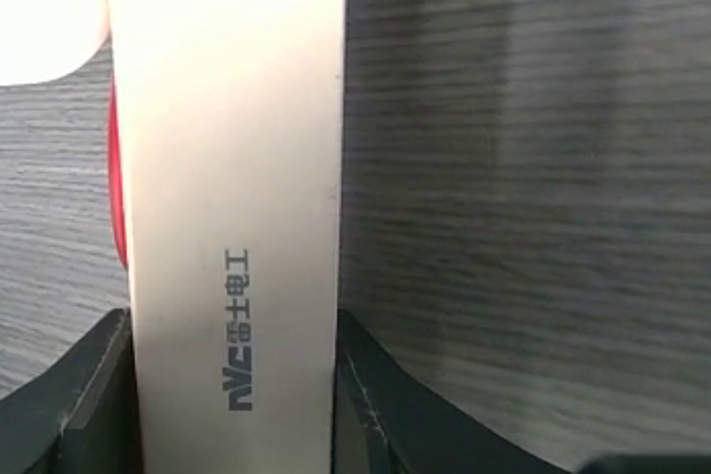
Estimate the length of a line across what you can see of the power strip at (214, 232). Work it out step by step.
Actual size: about 2.8 cm
Endpoints: (127, 232), (338, 232)
Apparent size = 338 - 127 = 211 px
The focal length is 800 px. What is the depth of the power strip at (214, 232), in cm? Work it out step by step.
Distance = focal length * actual size / apparent size = 800 * 2.8 / 211 = 10.6 cm
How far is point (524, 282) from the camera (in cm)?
13.2
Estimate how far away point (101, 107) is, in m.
0.195
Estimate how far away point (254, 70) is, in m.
0.099
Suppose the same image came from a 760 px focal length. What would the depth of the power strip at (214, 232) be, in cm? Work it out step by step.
Distance = focal length * actual size / apparent size = 760 * 2.8 / 211 = 10.1 cm
